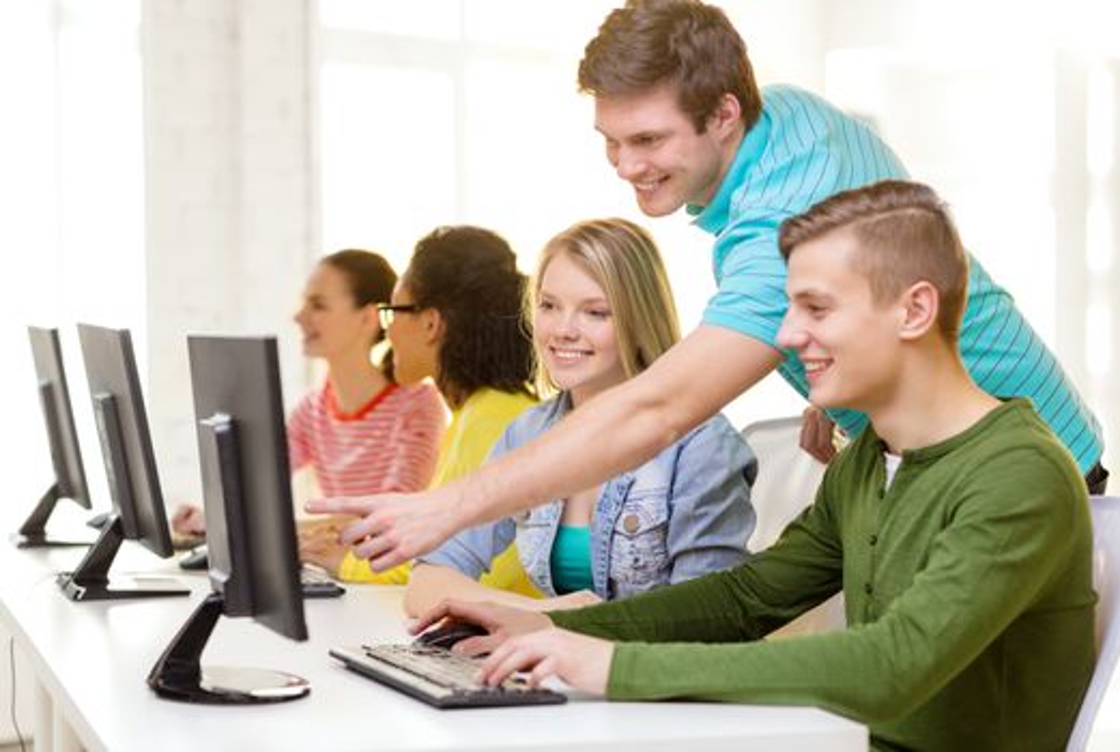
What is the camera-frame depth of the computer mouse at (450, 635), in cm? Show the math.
Opposite edges: (413, 645), (487, 632)
Actual size across the line of sight ≈ 9.1 cm
Apparent size = √((487 − 413)² + (645 − 632)²) = 75 px
Focal length ≈ 1670 px
Depth = focal length × actual size ÷ apparent size = 1670 × 9.1 ÷ 75 = 202.6 cm
